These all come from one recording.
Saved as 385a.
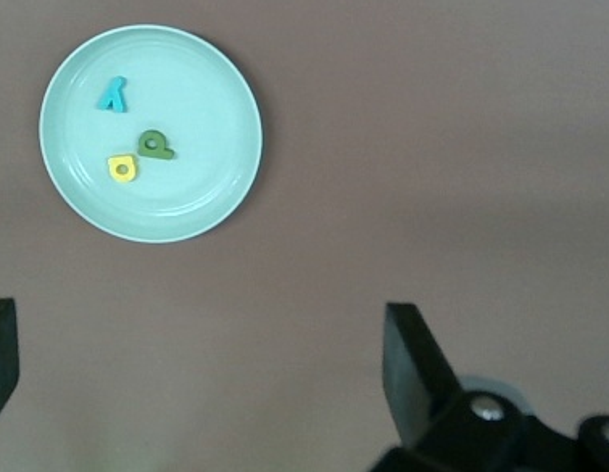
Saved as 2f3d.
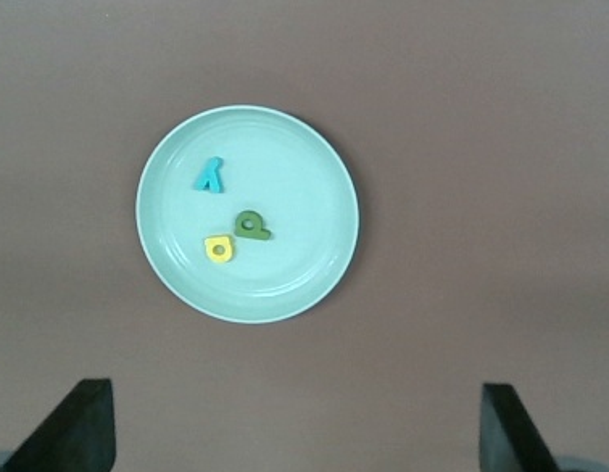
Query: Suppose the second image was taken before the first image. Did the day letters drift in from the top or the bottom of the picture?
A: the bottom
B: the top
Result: A: the bottom
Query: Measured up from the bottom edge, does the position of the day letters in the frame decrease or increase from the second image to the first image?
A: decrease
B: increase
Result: B: increase
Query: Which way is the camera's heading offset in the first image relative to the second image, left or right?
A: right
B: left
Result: A: right
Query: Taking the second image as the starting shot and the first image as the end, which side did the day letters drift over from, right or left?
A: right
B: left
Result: A: right
